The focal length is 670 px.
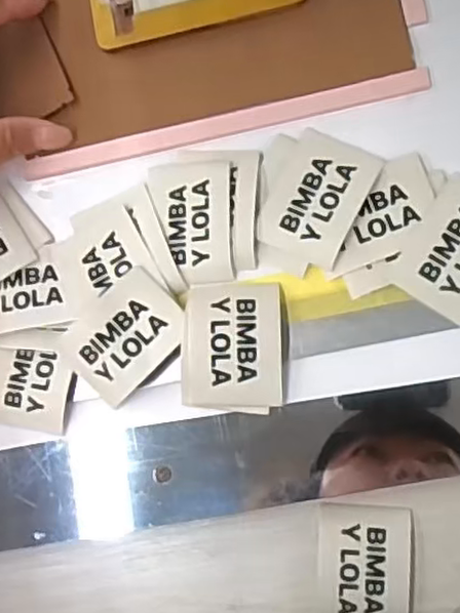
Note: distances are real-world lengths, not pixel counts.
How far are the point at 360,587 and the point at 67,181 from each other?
0.234 metres

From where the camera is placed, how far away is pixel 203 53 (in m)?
0.330

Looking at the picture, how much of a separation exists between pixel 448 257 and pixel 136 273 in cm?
14.0

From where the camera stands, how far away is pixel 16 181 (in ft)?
1.102

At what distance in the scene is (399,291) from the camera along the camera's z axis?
0.295 metres

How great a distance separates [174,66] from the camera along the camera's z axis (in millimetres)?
332

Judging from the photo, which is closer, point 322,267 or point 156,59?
point 322,267

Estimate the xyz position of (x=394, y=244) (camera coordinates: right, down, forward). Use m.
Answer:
(0.073, -0.028, 0.296)

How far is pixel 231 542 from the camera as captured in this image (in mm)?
322

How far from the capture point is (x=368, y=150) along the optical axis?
305mm

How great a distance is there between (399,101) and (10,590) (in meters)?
0.300

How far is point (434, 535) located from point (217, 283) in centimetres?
15.1

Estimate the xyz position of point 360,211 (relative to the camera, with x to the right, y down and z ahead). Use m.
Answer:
(0.059, -0.043, 0.300)

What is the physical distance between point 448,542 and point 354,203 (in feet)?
0.520

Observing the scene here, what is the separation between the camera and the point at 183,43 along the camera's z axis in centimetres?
33.3

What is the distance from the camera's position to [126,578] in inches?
12.76

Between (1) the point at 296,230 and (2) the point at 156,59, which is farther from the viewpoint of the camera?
(2) the point at 156,59

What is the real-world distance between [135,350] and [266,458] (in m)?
0.330

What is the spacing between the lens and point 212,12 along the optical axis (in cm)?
33.0

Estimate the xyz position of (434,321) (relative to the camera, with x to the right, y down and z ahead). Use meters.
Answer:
(0.090, 0.006, 0.292)
